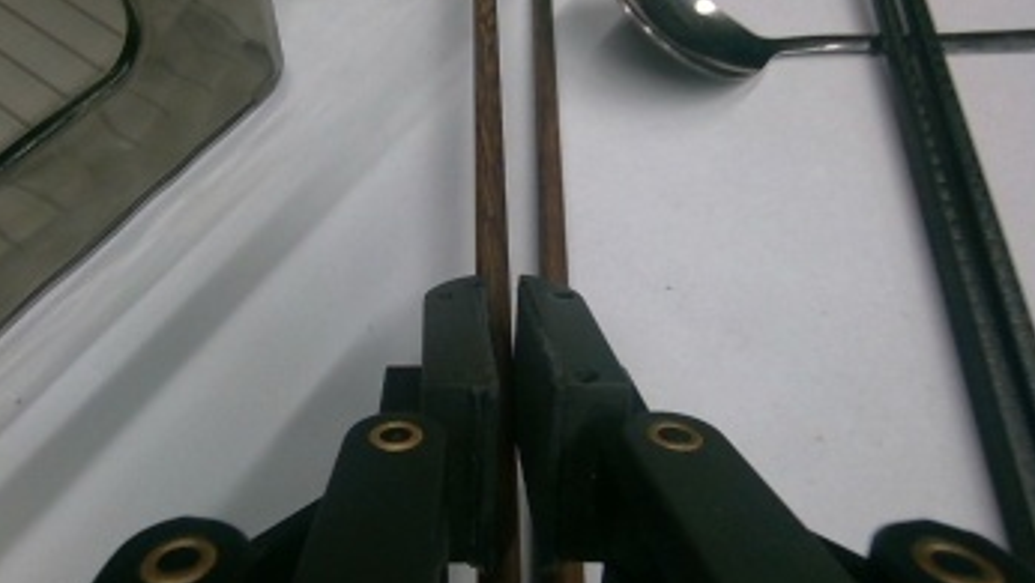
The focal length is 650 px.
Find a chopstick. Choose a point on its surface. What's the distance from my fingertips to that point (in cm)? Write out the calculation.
Where the fingertips would meet: pixel (495, 332), depth ≈ 11.4 cm
Chopstick: pixel (1024, 432), depth ≈ 12.5 cm
Forward = object depth − fingertip depth = 12.5 − 11.4 = 1.1 cm
Right of the fingertips ≈ 10.4 cm
Down from the fingertips ≈ 2.0 cm
Total distance = √(forward² + right² + down²) = √(1.1² + 10.4² + 2.0²) = 10.6 cm
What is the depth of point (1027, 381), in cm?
12.9
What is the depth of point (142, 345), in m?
0.12
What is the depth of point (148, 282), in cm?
13.0
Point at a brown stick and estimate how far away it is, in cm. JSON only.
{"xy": [498, 578], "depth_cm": 8.4}
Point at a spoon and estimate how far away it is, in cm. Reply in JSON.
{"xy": [674, 13], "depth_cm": 14.8}
